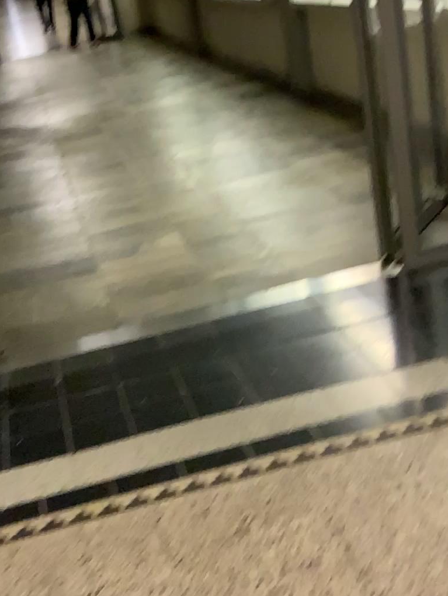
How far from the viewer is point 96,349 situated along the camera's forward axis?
347 cm

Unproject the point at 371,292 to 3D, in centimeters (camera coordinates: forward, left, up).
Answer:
(365, -57, 2)

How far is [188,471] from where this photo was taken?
2636mm

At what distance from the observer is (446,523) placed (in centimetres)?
223

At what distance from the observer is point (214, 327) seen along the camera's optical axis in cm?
352

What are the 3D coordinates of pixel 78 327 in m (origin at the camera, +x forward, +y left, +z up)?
(3.90, 0.61, -0.12)

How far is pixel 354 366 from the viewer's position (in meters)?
3.12

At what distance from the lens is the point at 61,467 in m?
2.76

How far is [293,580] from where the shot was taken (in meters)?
2.14

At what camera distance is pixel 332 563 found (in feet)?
7.14

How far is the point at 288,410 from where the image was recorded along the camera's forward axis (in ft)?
9.29

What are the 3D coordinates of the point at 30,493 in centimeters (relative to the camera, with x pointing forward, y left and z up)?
(265, 55, -56)
